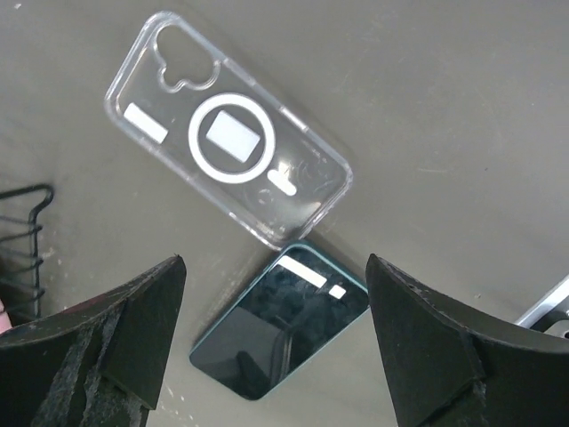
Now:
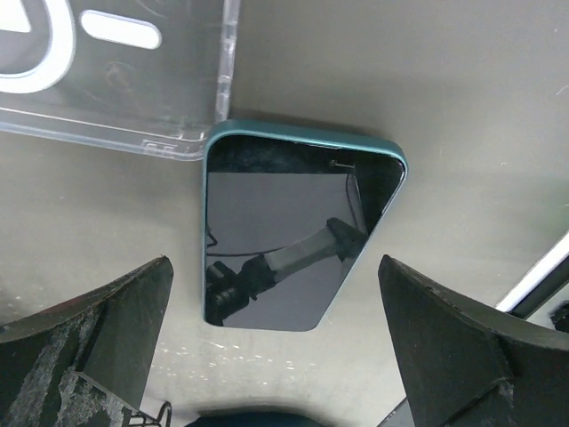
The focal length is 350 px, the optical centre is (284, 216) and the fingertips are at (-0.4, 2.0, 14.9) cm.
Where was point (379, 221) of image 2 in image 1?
[344, 328]
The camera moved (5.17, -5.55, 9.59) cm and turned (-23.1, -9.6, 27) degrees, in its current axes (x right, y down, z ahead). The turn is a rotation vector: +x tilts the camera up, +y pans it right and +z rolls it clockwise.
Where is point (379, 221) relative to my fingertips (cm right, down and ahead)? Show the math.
Match in image 1: (344, 328)
Lens distortion: small
With the camera's turn undone = (344, 328) rotated by (23.1, 9.6, -27) degrees = (416, 136)
Disparity in y = 136 − 221 = -85 px
Pixels from centre = 136 − 216 = -80 px
Depth = (focal length × move down − pixels from centre × move ahead) / disparity = (350 × (-5.55) − (-80) × 9.59) / (-85) = (-1942.5 − (-767.2)) / (-85) = -1175.3 / (-85) = 13.8 cm
Right of the camera = (x − centre x) × depth / focal length = (379 − 284) × 13.8 / 350 = 3.7 cm
Down from the camera = (y − centre y) × depth / focal length = (221 − 216) × 13.8 / 350 = 0.2 cm
From the fingertips = (right, down, depth) − fingertips = (3.7, 0.2, 13.8) − (-0.4, 2.0, 14.9) = (4.1, -1.8, -1.1) cm
Is that point where the fingertips would close? no
